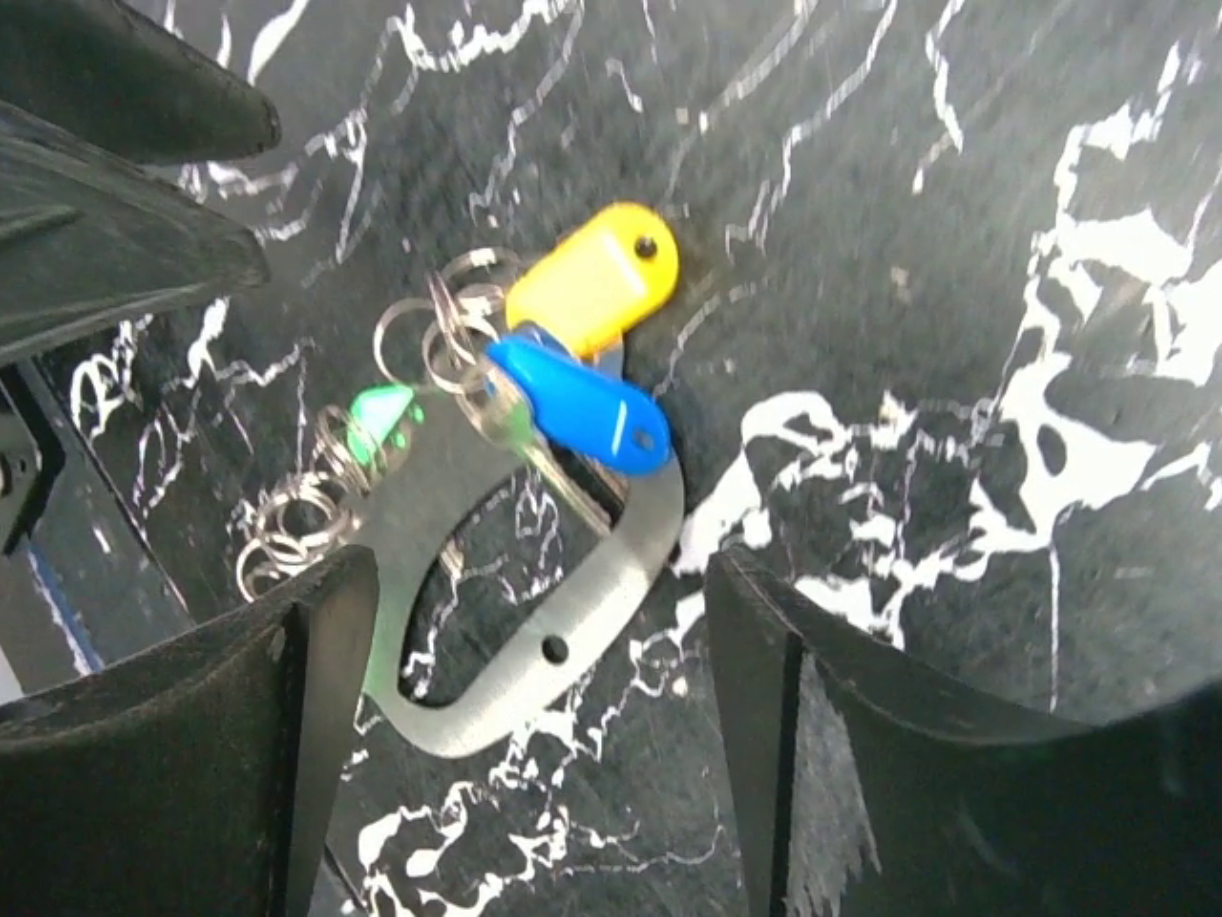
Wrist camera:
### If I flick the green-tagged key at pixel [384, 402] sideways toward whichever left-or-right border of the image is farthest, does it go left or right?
right

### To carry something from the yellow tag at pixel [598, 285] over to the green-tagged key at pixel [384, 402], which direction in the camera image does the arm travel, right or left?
left

